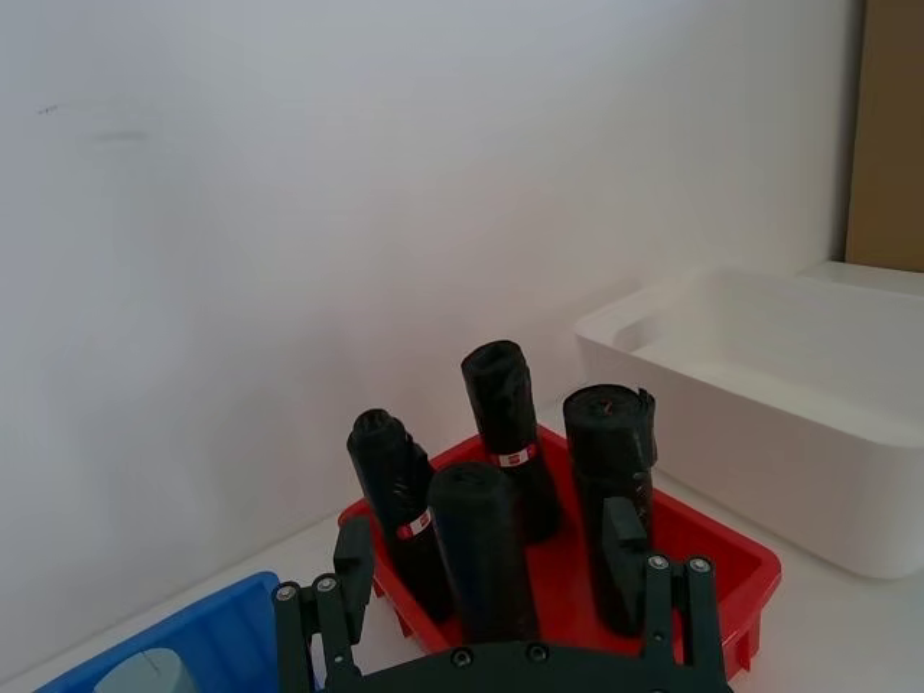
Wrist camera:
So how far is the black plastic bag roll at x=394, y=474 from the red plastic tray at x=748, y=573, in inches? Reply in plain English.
8.2 inches or so.
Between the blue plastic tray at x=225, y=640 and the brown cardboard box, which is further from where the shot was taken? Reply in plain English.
The brown cardboard box is the more distant one.
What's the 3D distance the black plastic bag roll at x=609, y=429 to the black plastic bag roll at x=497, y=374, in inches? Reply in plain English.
Looks like 3.9 inches.
